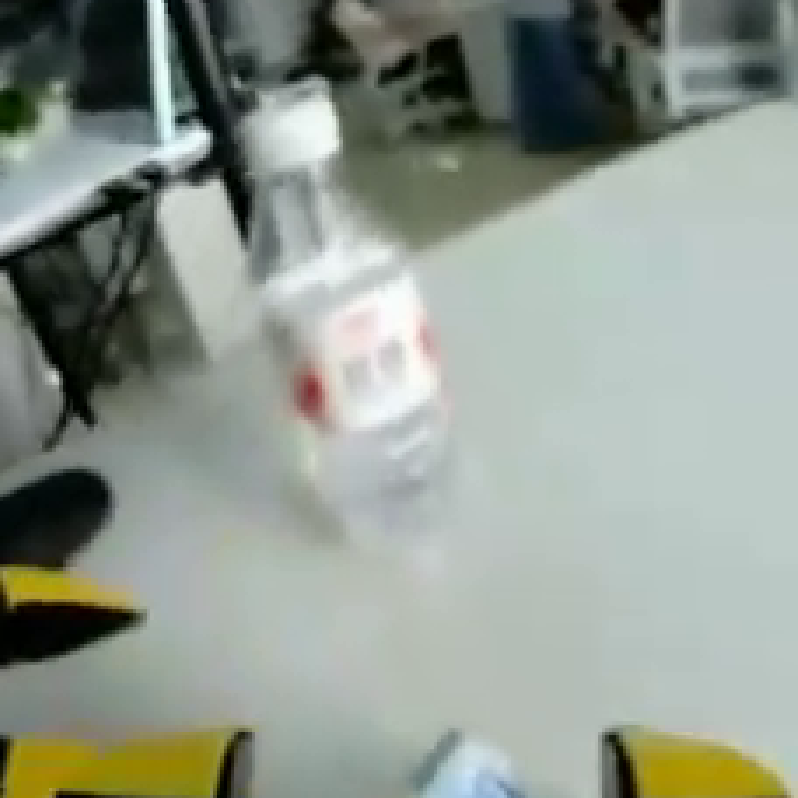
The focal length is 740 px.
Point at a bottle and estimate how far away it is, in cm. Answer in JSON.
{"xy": [344, 306], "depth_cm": 24.5}
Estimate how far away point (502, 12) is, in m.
3.281
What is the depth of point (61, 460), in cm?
42.7
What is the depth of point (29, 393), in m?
1.543
